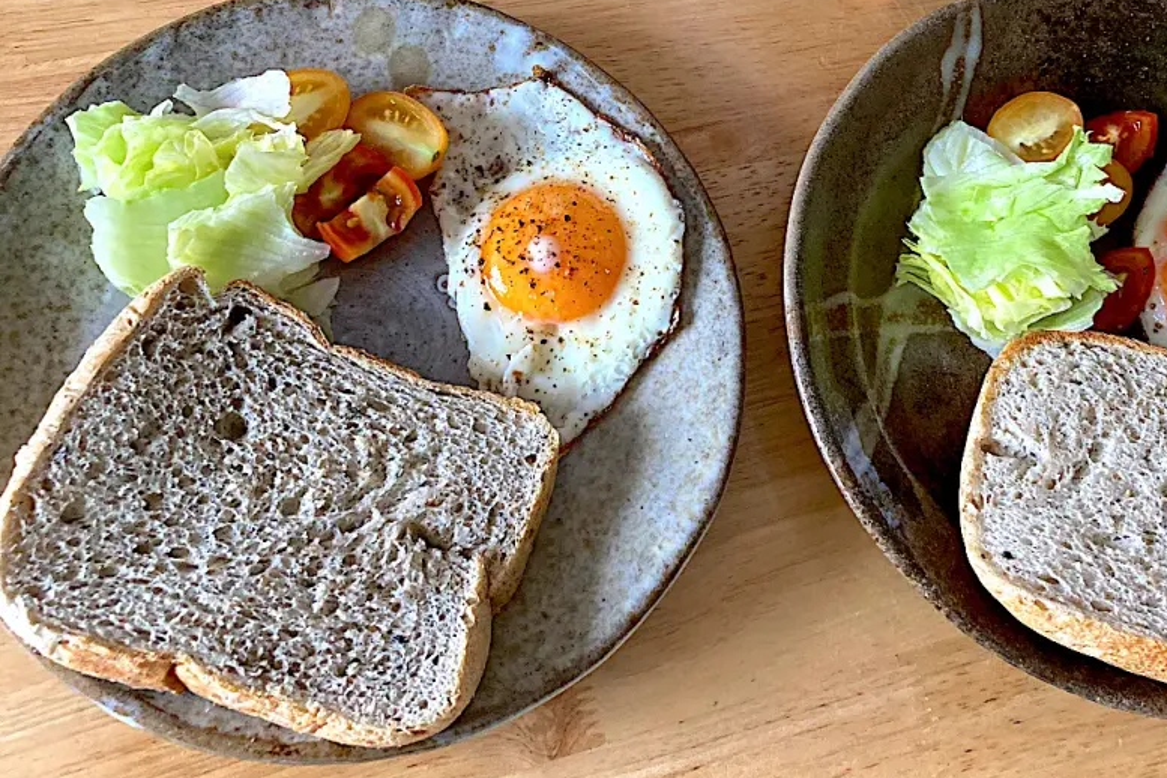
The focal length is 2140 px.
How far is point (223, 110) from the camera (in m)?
0.564
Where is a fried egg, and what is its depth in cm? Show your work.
Pixel: (556, 245)
Edge pixels: (517, 80), (595, 415)
Size in pixels = √((595 − 517)² + (415 − 80)²) = 344 px
True size ≈ 9.1 cm
Depth = focal length × true size / size in pixels = 2140 × 9.1 / 344 = 56.6 cm
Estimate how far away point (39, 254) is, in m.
0.554
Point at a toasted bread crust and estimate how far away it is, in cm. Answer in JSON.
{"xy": [1119, 637], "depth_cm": 53.6}
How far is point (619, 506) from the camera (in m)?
0.548
